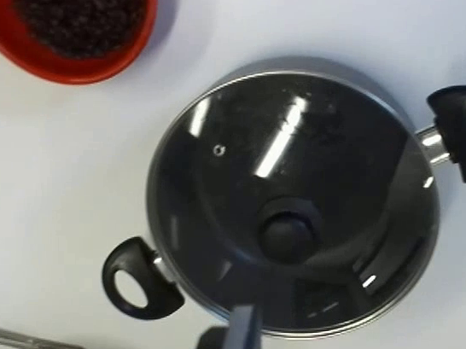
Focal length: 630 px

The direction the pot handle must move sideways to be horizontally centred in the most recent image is right.
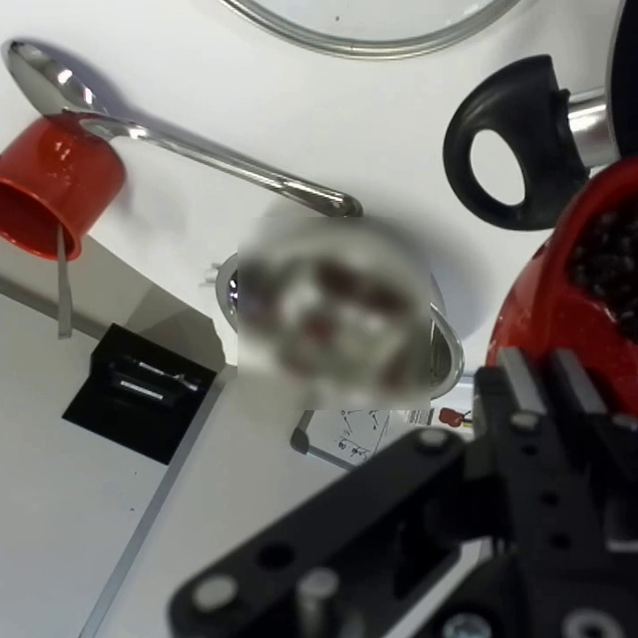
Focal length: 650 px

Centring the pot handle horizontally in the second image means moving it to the left.
